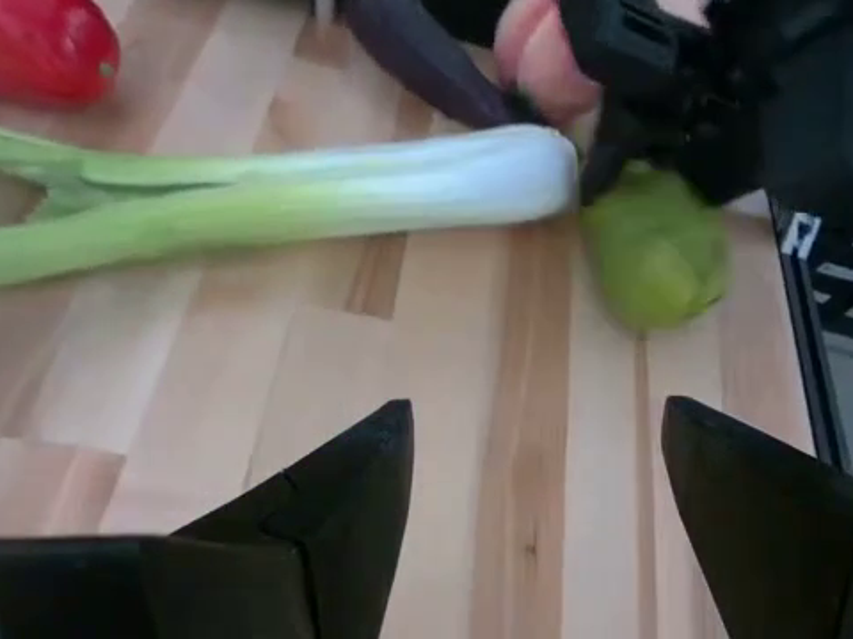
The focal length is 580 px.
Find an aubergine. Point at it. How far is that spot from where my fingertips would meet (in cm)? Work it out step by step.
Where the fingertips would meet: at (538, 425), depth ≈ 11.0 cm
Aubergine: at (418, 52), depth ≈ 33.1 cm
Ahead = object depth − fingertip depth = 33.1 − 11.0 = 22.1 cm
Right of the fingertips ≈ -4.9 cm
Down from the fingertips ≈ -17.7 cm
Total distance = √(ahead² + right² + down²) = √(22.1² + (-4.9)² + (-17.7)²) = 28.7 cm
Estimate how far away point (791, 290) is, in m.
0.358
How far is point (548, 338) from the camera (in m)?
0.293
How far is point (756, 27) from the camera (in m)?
0.224
